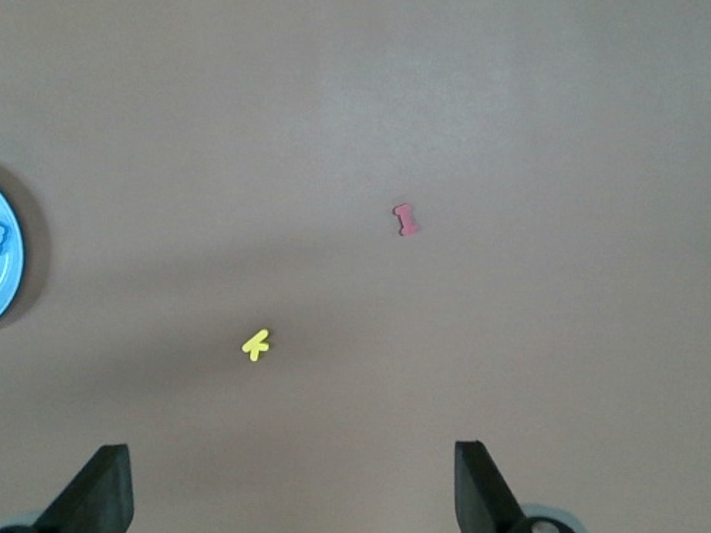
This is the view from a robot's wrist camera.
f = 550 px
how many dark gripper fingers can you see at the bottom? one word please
two
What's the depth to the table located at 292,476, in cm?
The distance between the lens and the table located at 292,476 is 63.5 cm.
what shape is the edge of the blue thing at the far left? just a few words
rounded, like a circle
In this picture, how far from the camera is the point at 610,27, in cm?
Relative to the camera, the point at 610,27 sits at a depth of 56.8 cm.
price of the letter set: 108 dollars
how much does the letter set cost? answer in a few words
108 dollars
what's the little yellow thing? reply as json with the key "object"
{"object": "letter k"}
